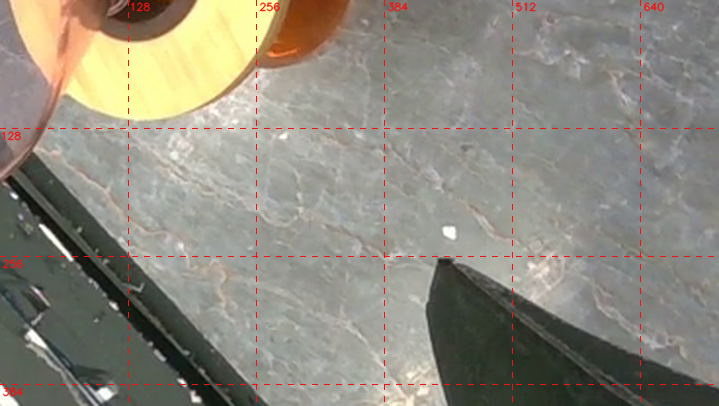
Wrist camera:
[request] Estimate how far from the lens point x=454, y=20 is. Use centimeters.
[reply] The range from the camera to point x=454, y=20 is 41.3 cm.
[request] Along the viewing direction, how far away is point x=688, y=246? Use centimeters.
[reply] Point x=688, y=246 has a depth from the camera of 40.8 cm.
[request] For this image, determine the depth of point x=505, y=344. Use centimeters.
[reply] The distance between the camera and point x=505, y=344 comes out to 12.0 cm.
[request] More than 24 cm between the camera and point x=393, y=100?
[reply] Yes
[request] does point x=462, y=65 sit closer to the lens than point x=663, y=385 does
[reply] No
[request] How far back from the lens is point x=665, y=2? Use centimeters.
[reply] Point x=665, y=2 has a depth from the camera of 38.7 cm.
